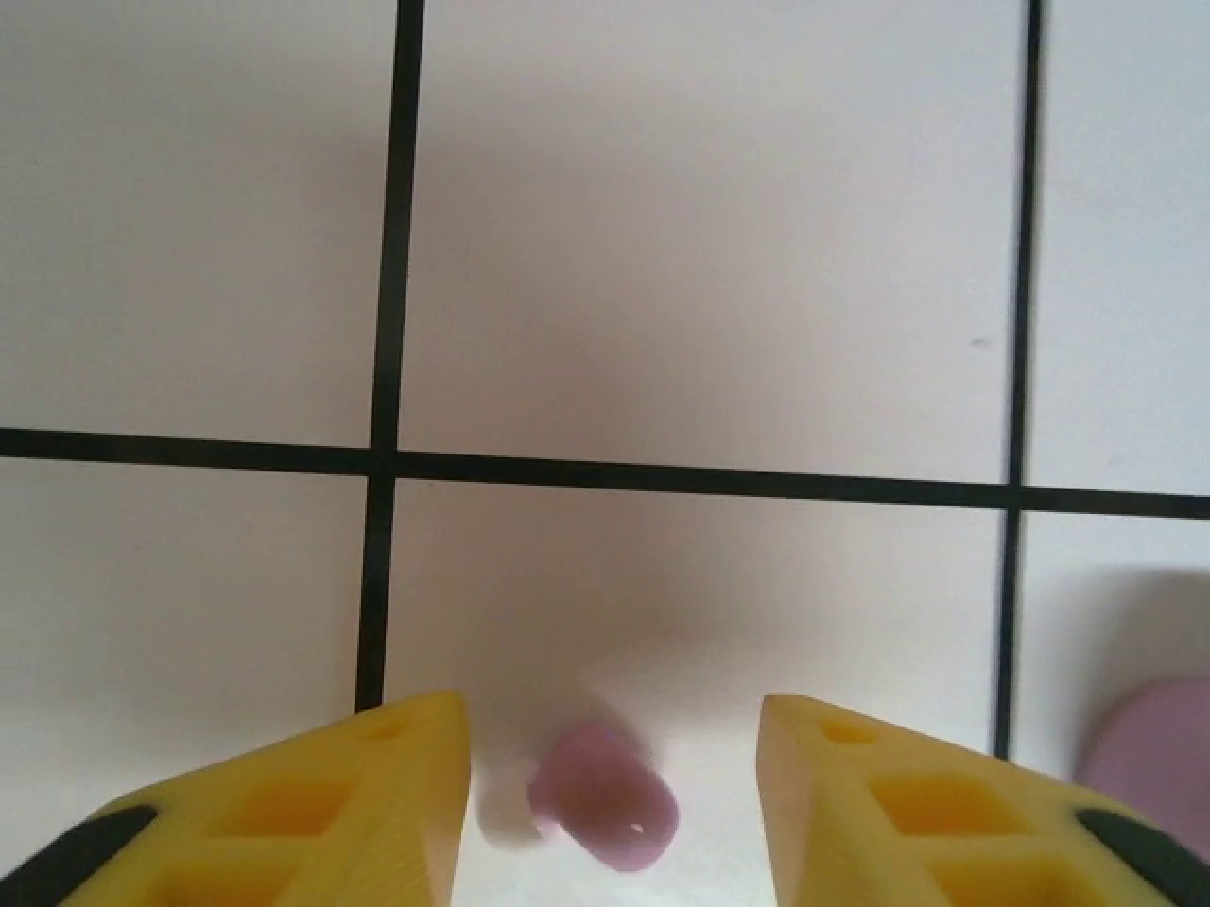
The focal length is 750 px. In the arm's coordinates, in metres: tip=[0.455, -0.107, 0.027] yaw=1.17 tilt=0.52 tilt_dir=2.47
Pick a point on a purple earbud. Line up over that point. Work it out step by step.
Purple earbud: pixel (605, 815)
Spot straight below the gripper: (592, 689)
Error right in the image ≈ 0.002 m
Error up in the image ≈ -0.017 m
Image right, in the arm's axes = (cos(yaw), sin(yaw)) = (cos(1.17), sin(1.17)) = (0.390, 0.921)
Image up, in the arm's axes = (-sin(yaw), cos(yaw)) = (-0.921, 0.390)
Move = error right × image right + error up × image up = 0.002 × (0.390, 0.921) + (-0.017) × (-0.921, 0.390) = (0.016, -0.005) m
Target = tip + move = (0.455, -0.107) + (0.016, -0.005) = (0.471, -0.112) m
Length of the move = √(0.016² + (-0.005)²) = 0.017 m
Lined up before moving (within 0.02 m)? 0.017 < 0.02, so yes
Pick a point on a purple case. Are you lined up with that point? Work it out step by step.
Purple case: pixel (1158, 758)
Spot straight below the gripper: (592, 689)
Error right in the image ≈ 0.093 m
Error up in the image ≈ -0.014 m
Image right, in the arm's axes = (cos(yaw), sin(yaw)) = (cos(1.17), sin(1.17)) = (0.390, 0.921)
Image up, in the arm's axes = (-sin(yaw), cos(yaw)) = (-0.921, 0.390)
Move = error right × image right + error up × image up = 0.093 × (0.390, 0.921) + (-0.014) × (-0.921, 0.390) = (0.049, 0.080) m
Target = tip + move = (0.455, -0.107) + (0.049, 0.080) = (0.504, -0.027) m
Length of the move = √(0.049² + 0.080²) = 0.094 m
Lined up (within 0.02 m)? 0.094 ≥ 0.02, so no
